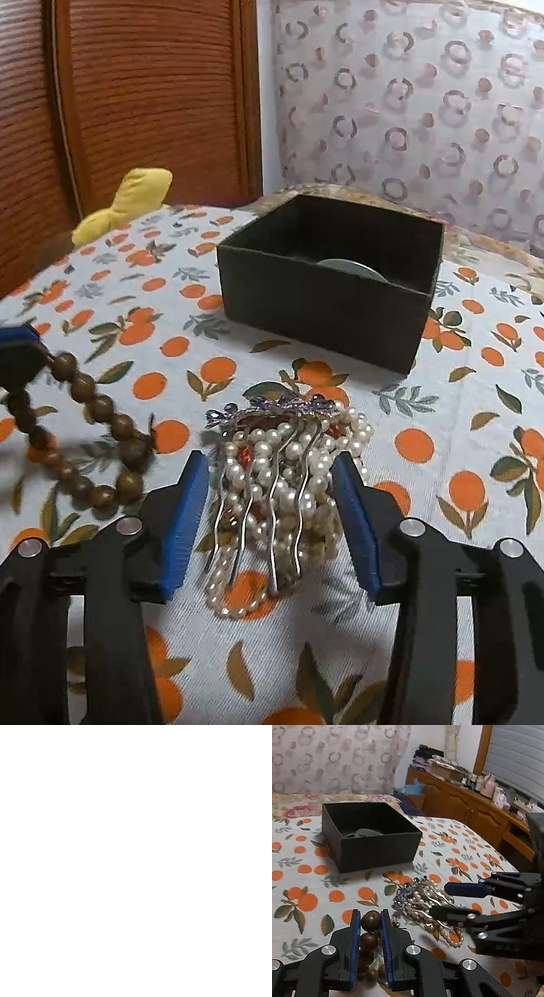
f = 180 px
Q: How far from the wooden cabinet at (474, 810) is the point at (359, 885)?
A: roughly 153.6 cm
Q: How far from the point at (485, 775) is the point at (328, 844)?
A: roughly 211.0 cm
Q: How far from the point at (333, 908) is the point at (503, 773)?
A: roughly 211.1 cm
